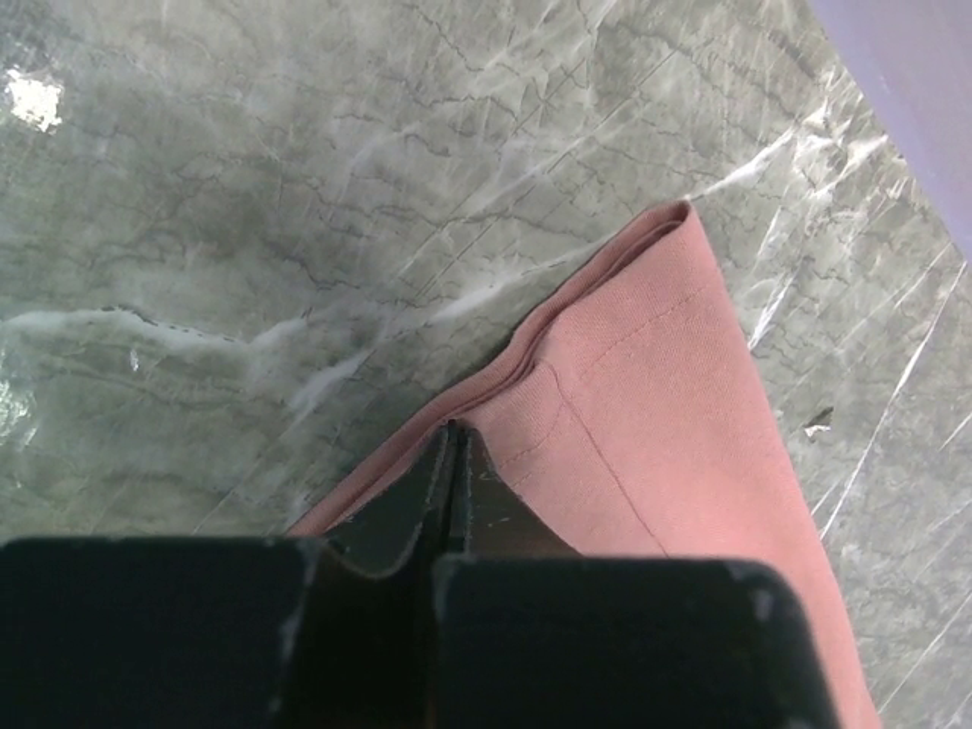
Compute the distance along the gripper's forward axis from the finger tips to the pink fabric at (618,413). No need to be exact. approx. 21 mm
In which direction and by how much should the end effector translate sideways to align with the pink fabric at (618,413)? No need to be exact. 46 mm right
